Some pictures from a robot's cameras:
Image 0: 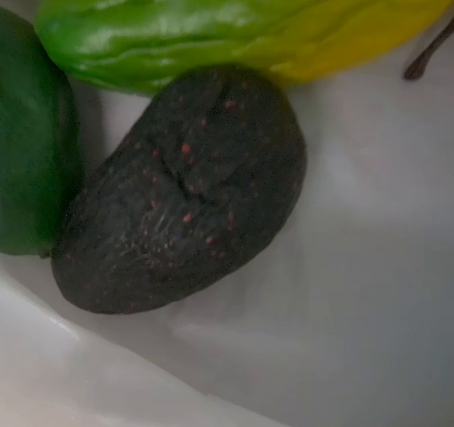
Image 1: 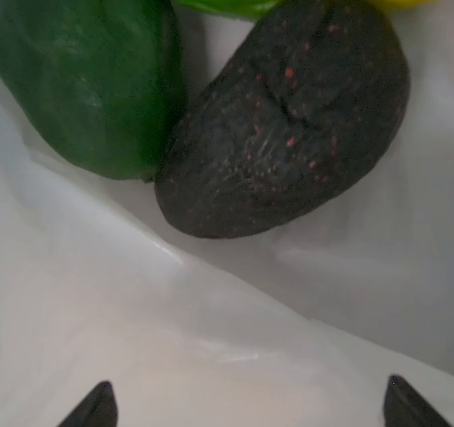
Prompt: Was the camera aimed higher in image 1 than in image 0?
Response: no

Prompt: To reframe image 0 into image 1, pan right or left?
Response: left

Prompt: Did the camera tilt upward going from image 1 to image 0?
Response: yes

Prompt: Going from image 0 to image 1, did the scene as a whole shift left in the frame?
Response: no

